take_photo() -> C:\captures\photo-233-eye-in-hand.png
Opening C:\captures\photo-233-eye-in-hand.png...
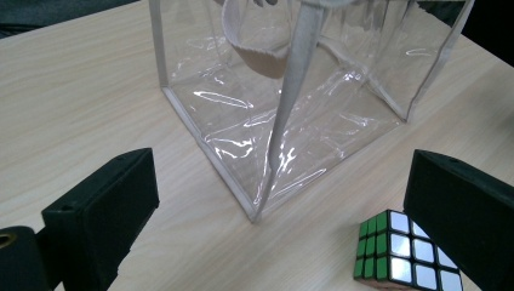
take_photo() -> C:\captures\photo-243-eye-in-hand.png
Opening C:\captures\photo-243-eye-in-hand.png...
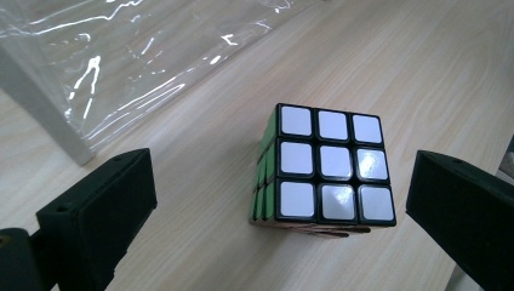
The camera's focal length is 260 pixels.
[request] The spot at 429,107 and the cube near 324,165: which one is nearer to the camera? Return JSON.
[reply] {"result": "cube near 324,165"}
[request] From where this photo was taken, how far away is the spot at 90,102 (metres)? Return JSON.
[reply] {"result_m": 0.171}
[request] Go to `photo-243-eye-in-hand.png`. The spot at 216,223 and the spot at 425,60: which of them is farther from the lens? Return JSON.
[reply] {"result": "spot at 425,60"}
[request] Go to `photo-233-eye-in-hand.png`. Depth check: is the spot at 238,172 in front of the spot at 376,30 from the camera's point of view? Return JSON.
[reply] {"result": true}
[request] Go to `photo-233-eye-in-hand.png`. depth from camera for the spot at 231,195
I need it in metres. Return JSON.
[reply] {"result_m": 0.270}
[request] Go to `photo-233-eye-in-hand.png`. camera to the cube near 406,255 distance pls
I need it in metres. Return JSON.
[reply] {"result_m": 0.201}
